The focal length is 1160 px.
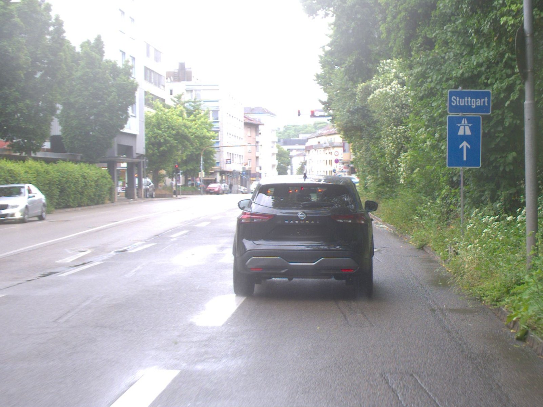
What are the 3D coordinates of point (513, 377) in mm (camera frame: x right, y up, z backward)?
(1917, -1364, -9161)

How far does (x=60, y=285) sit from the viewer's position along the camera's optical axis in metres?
16.7

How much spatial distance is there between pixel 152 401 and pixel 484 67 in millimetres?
13718

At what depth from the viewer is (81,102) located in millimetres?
71269

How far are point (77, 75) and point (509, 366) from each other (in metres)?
53.2

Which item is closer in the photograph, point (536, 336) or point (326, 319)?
point (536, 336)

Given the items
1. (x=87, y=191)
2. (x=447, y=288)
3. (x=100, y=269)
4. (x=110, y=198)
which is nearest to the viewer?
(x=447, y=288)

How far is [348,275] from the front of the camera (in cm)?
1400

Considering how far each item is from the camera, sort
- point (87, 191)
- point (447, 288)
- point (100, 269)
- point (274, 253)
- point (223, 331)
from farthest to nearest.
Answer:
point (87, 191), point (100, 269), point (447, 288), point (274, 253), point (223, 331)

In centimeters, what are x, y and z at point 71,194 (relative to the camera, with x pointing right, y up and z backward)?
(-1029, 44, -6012)

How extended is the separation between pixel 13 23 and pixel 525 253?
3441 centimetres

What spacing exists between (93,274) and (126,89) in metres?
54.6

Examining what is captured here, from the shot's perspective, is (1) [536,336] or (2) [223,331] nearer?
(1) [536,336]

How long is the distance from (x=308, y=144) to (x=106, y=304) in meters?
3.11

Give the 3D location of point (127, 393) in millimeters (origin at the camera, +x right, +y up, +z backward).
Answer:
(-1010, -1320, -8150)

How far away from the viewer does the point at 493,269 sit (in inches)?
593

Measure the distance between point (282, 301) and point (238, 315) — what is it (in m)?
1.32

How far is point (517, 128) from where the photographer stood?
24.8 m

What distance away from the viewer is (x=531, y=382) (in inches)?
351

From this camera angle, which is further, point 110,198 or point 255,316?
point 110,198

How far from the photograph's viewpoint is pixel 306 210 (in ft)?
46.2

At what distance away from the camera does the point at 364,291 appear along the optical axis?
14.1 metres

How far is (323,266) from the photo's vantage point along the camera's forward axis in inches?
551
